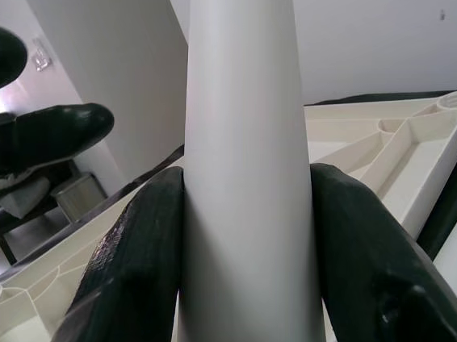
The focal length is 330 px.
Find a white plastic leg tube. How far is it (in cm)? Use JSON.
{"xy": [250, 296], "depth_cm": 6.7}
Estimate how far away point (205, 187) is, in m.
0.08
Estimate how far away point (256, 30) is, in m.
0.08
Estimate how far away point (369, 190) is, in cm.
7.2
